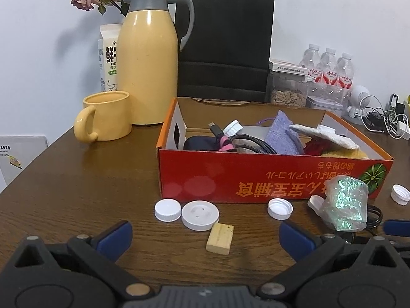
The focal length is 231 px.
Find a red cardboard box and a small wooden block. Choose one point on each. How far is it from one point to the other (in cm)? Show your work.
Red cardboard box: pixel (269, 181), depth ≈ 25.6 cm
Small wooden block: pixel (219, 239), depth ≈ 21.0 cm
Difference in the image plane ≈ 7.8 cm
Depth difference = 25.6 - 21.0 = 4.6 cm
Distance = √(difference in the image plane² + depth difference²) = √(7.8² + 4.6²) = 9.1 cm
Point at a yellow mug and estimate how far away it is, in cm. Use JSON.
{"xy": [106, 120], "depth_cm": 38.8}
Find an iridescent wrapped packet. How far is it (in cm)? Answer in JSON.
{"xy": [346, 203], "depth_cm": 20.9}
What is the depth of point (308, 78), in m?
0.541
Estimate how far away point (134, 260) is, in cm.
19.4
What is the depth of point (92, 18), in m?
0.574
